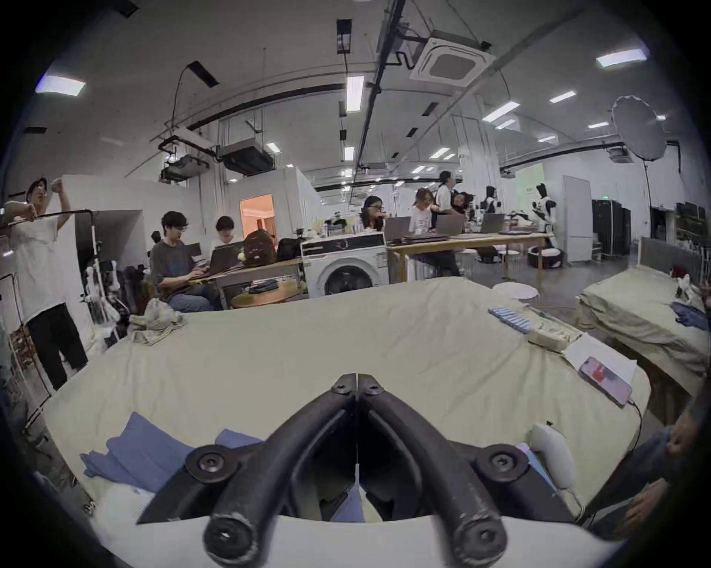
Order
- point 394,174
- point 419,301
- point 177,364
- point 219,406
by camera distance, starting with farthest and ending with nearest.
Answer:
point 394,174, point 419,301, point 177,364, point 219,406

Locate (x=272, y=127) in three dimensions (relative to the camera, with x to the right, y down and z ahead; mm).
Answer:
(-2780, -5239, 5418)

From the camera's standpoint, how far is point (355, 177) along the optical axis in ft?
24.611

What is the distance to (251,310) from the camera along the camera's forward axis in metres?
1.023

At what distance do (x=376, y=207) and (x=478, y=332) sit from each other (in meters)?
1.824

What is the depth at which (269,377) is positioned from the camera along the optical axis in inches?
18.23

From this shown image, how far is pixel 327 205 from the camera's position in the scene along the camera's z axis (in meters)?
7.542

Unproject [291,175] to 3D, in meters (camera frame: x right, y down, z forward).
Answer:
(-1.932, -3.275, 5.612)

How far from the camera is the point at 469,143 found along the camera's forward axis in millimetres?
4819

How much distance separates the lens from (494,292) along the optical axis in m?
0.805

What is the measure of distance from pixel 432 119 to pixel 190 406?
9317 millimetres

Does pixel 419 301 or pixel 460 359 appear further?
pixel 419 301

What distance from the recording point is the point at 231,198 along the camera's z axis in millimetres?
5382

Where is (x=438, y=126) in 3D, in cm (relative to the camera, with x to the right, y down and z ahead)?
(287.2, -545.5, 558.2)

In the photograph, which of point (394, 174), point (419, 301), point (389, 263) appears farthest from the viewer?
point (394, 174)

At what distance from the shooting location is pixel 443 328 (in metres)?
0.591

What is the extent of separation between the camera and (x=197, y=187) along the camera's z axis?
4.622 meters

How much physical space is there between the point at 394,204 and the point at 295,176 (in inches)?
156.64

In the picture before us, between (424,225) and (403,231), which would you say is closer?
(403,231)

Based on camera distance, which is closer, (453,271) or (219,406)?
(219,406)

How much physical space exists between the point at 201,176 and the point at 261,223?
248.6 cm

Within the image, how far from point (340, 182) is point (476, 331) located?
8040 mm

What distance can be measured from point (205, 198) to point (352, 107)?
15.394 ft
